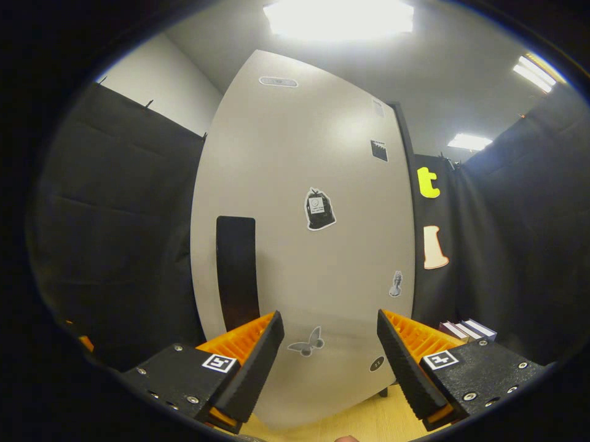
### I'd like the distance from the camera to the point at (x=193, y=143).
40.3 in from the camera.

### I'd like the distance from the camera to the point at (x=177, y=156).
38.3 in from the camera.

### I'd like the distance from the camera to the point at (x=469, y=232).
31.8 in from the camera.

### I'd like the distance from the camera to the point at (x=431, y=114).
69.6 in from the camera.

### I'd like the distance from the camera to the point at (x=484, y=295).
22.7 in from the camera.

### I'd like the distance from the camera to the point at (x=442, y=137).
83.3 in from the camera.

